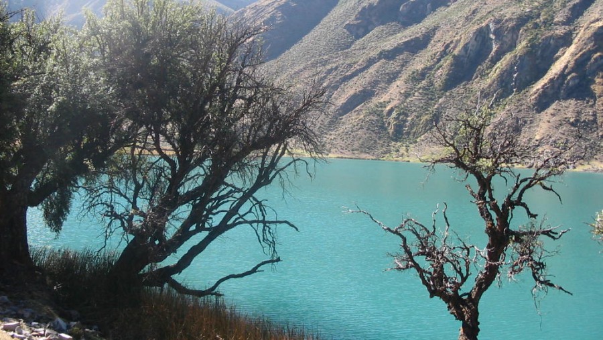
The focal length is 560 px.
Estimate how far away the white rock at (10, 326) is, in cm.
773.4
